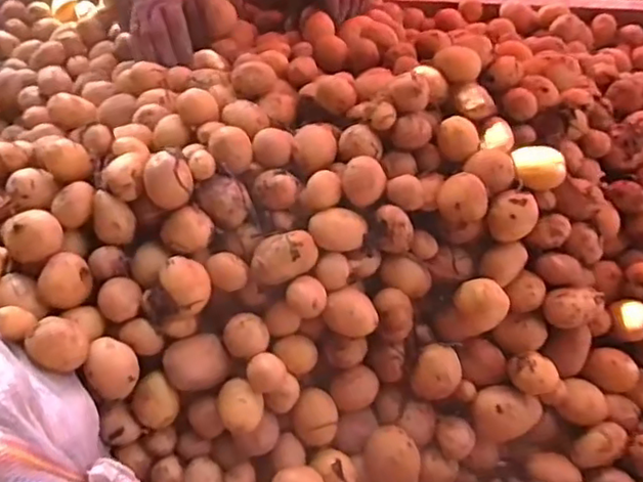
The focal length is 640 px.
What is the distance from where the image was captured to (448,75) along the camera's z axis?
0.659 meters

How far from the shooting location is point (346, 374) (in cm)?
62.0

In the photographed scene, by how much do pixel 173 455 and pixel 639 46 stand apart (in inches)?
35.67

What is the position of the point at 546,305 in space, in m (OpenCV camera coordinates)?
(0.213, 0.061, 0.634)

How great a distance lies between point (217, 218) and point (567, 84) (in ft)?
1.367

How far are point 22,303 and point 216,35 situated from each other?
1.474ft

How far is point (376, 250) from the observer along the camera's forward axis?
24.23 inches

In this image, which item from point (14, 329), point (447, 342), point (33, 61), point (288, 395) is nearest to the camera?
point (14, 329)

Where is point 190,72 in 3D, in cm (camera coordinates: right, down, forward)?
(-15.8, -20.3, 74.8)

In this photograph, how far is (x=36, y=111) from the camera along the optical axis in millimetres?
760

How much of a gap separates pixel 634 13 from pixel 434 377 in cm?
73.7

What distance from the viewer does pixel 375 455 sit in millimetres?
594

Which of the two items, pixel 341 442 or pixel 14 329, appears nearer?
pixel 14 329

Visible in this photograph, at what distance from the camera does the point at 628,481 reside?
2.041ft

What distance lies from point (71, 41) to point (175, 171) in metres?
0.426

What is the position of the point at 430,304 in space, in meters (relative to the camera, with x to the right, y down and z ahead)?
(0.106, 0.062, 0.646)

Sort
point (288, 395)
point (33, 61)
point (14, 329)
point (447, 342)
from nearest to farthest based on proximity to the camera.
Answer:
point (14, 329)
point (288, 395)
point (447, 342)
point (33, 61)

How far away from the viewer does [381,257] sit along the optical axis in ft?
2.044

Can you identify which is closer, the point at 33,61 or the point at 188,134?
the point at 188,134

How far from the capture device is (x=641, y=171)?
28.00 inches

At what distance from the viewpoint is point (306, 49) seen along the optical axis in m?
0.771

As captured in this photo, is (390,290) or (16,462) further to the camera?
(390,290)

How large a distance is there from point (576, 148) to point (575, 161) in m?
0.013
